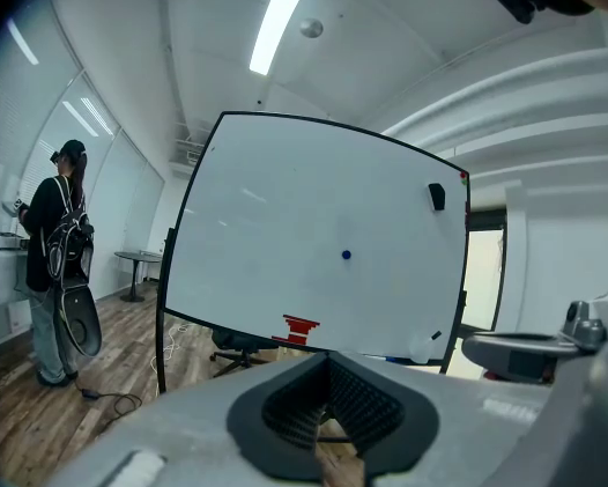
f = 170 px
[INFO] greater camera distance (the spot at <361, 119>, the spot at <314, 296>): The spot at <361, 119>.
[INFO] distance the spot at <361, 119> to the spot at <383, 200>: 217.5 cm.
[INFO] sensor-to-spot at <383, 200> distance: 60.6 cm.
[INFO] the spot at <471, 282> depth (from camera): 101.5 cm.
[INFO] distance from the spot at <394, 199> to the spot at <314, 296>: 46.7 cm.
